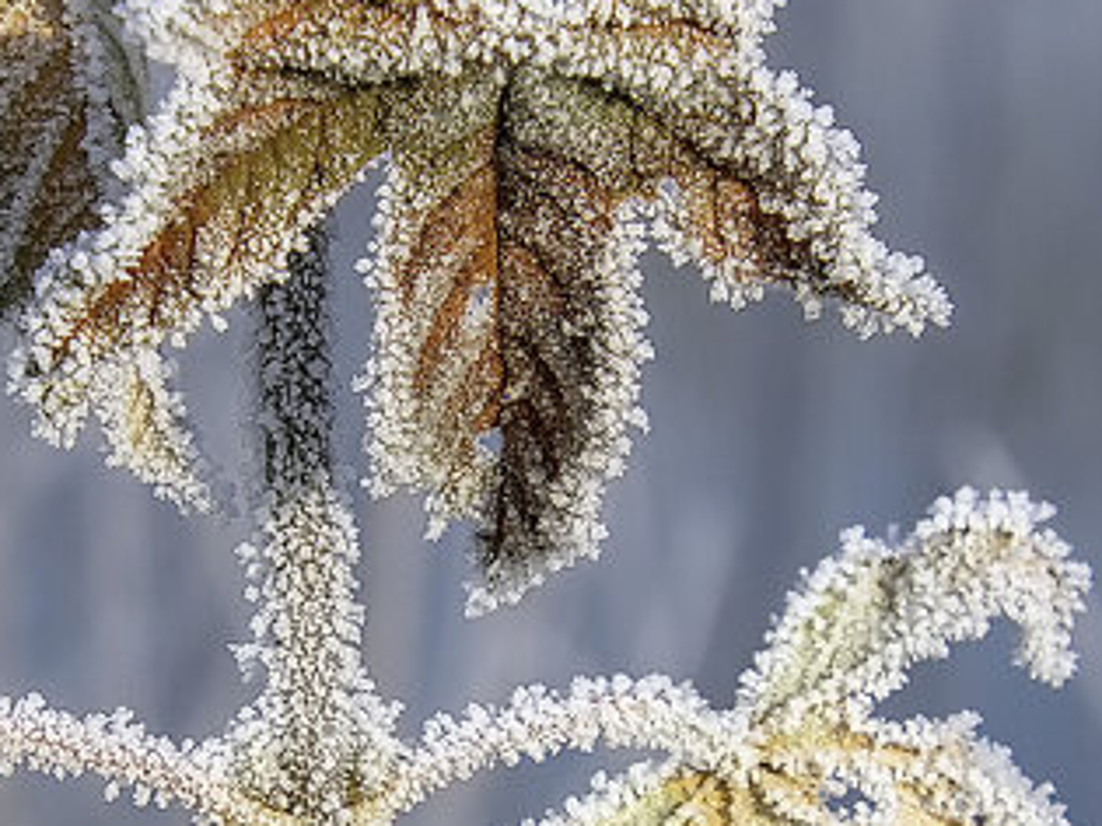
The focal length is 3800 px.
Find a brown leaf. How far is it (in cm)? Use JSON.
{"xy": [505, 327], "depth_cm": 20.6}
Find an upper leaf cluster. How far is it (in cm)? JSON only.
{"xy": [281, 54], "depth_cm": 19.1}
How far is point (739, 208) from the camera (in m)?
0.20
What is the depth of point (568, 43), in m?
0.20
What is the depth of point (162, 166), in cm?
18.8
